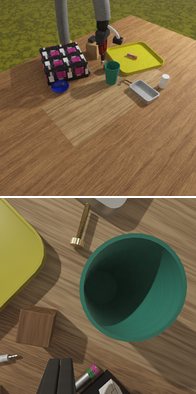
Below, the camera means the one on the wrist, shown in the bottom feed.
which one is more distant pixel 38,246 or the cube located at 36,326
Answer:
pixel 38,246
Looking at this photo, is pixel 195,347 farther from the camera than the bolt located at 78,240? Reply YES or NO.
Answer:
YES
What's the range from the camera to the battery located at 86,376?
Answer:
0.193 meters
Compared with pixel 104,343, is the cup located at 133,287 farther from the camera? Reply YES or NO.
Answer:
NO
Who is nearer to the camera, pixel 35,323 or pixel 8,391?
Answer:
pixel 35,323
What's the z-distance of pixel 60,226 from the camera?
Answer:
0.183 meters
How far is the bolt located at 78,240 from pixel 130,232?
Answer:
0.081 meters
